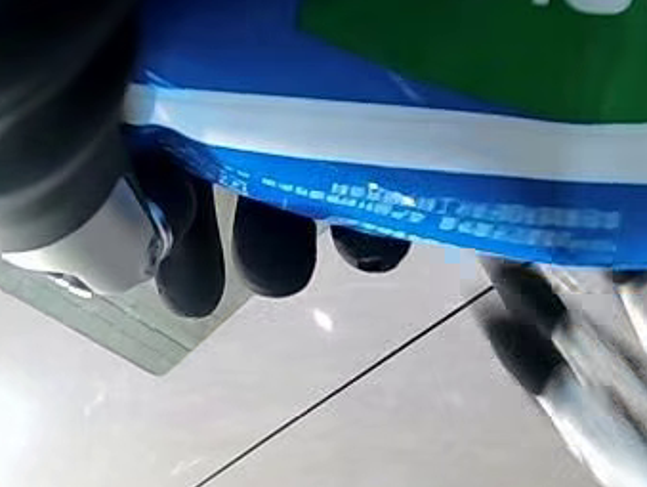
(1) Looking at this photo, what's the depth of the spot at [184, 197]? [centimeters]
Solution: 11.1 cm.
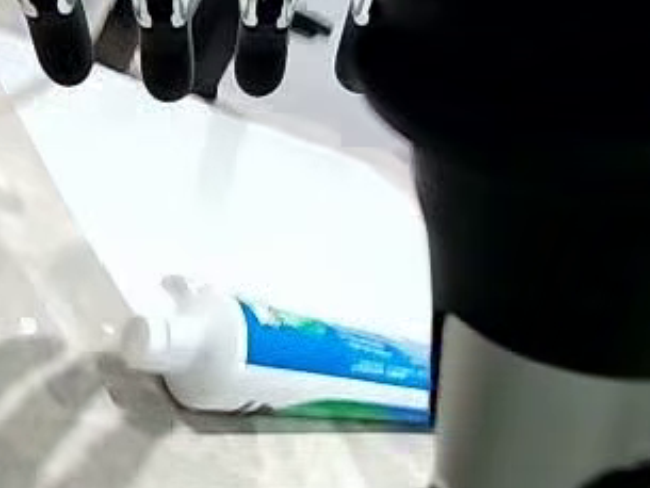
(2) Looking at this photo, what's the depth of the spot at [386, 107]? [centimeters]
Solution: 7.8 cm.
